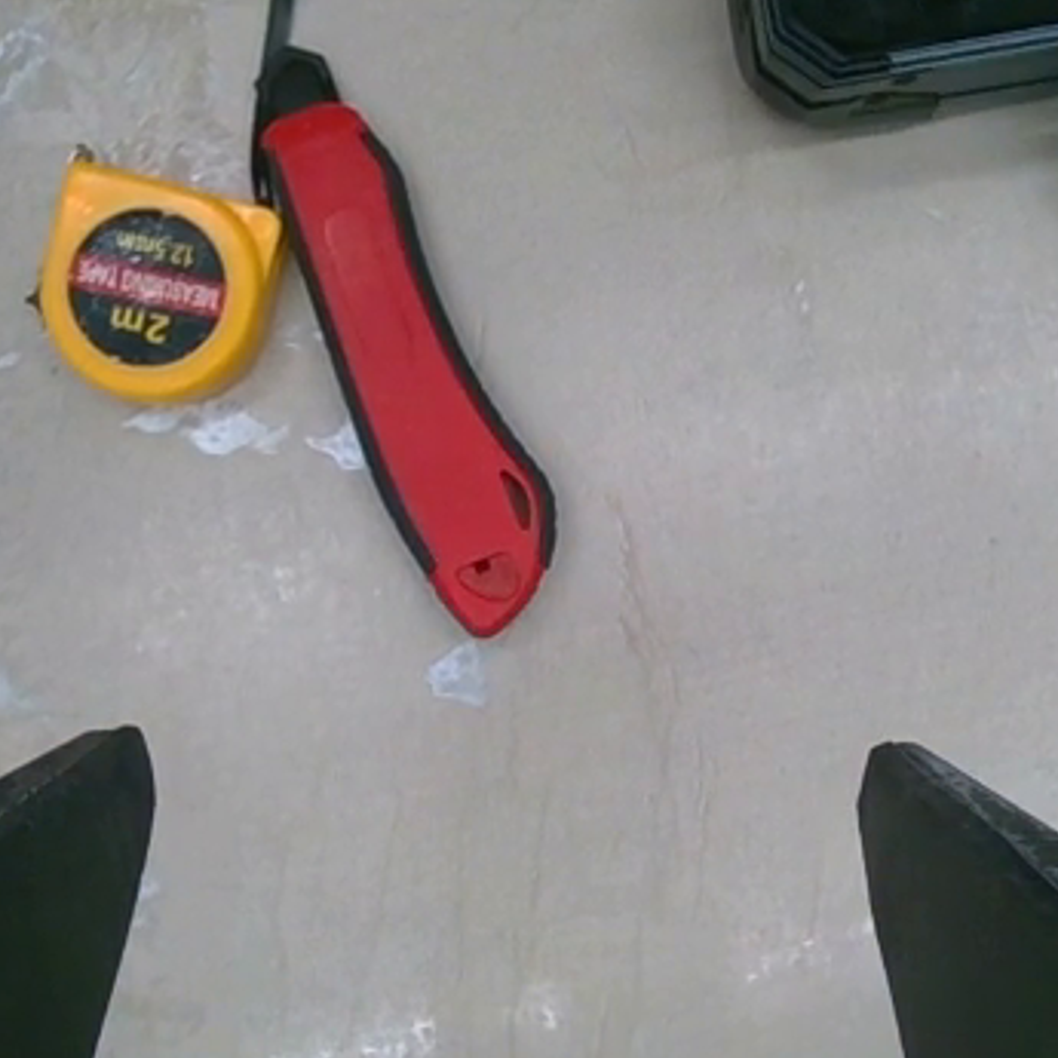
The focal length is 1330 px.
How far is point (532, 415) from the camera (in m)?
0.358
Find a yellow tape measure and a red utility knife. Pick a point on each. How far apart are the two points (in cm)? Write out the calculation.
Yellow tape measure: pixel (157, 277), depth ~ 33.5 cm
Red utility knife: pixel (467, 492), depth ~ 33.7 cm
Gap across the image ~ 9.5 cm
Depth gap = 33.7 - 33.5 = 0.2 cm
Distance = sqrt(gap across the image**2 + depth gap**2) = sqrt(9.5**2 + 0.2**2) = 9.5 cm
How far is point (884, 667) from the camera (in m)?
0.361
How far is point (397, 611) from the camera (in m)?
0.358
